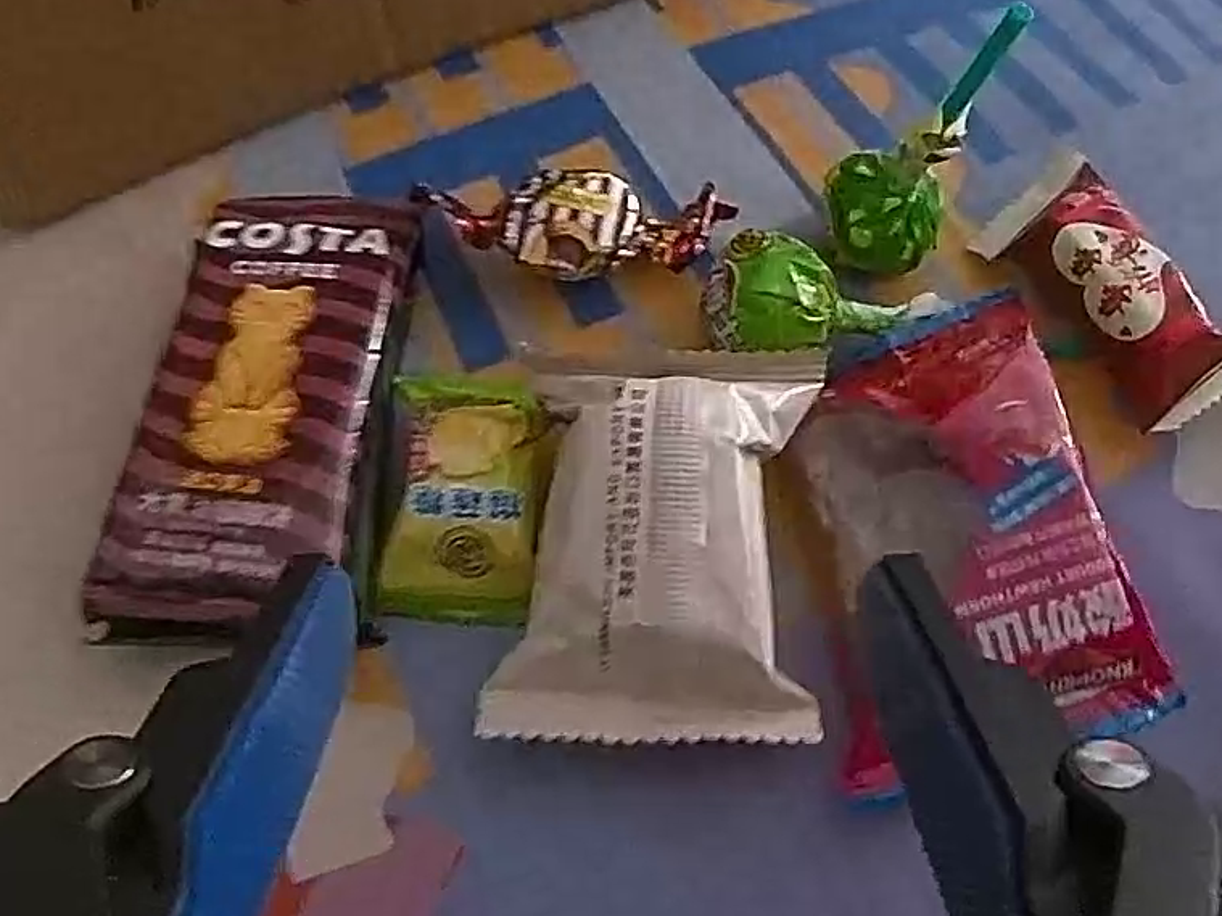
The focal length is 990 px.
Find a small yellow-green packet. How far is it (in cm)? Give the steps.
Location: (459, 498)
Endpoints: (450, 622), (482, 377)
Apparent span = √((482 − 450)² + (622 − 377)²) = 247 px
Real span ≈ 4.1 cm
Distance = focal length × real span ÷ apparent span = 990 × 4.1 ÷ 247 = 16.4 cm
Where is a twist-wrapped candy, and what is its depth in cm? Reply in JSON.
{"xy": [569, 224], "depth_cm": 18.3}
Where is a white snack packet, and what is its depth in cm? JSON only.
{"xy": [657, 538], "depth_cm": 13.9}
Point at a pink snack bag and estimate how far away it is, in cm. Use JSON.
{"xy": [1036, 514], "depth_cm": 14.5}
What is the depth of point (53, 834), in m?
0.06
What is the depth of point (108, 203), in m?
0.21
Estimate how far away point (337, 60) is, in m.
0.22
